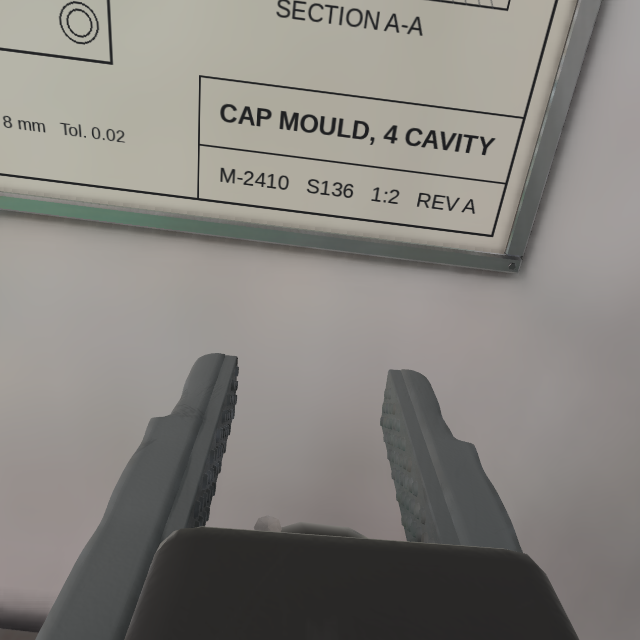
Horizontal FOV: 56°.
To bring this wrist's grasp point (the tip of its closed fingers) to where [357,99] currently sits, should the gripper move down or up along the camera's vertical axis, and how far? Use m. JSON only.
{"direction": "up", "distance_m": 0.171}

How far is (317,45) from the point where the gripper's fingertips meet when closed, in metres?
0.31

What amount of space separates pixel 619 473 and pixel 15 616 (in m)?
0.71

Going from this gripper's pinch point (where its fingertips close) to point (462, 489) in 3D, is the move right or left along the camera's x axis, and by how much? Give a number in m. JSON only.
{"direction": "right", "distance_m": 0.029}

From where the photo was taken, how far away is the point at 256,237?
1.521 ft

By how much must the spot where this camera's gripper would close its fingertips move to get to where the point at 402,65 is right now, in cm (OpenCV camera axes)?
(5.8, -18.9, 23.6)

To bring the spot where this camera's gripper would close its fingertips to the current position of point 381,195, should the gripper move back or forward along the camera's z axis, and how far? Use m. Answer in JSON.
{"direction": "forward", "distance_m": 0.280}

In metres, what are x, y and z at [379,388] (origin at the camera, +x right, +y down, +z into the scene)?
(0.054, 0.062, 0.544)

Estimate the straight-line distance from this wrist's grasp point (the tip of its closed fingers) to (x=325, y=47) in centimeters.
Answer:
30.7

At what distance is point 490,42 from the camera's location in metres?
0.39

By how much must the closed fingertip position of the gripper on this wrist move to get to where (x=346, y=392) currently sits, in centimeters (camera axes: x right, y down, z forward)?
(2.7, 4.7, 38.0)

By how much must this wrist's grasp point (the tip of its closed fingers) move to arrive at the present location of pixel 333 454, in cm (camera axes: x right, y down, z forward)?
(1.6, 11.1, 41.7)

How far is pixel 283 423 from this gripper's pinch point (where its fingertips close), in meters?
0.41

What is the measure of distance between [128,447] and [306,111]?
0.37 metres

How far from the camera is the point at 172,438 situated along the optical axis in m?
0.12

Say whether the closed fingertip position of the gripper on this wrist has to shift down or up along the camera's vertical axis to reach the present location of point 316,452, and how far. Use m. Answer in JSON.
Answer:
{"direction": "down", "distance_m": 0.109}

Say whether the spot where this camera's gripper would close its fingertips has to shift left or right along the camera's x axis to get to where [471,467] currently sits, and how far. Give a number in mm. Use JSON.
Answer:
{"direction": "right", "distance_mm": 33}

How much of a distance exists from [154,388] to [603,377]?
1.316 feet

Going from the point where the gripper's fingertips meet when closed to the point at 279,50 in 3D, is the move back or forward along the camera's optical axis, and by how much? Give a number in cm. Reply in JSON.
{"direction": "forward", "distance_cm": 23.5}

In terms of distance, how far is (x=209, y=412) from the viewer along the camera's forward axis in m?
0.13
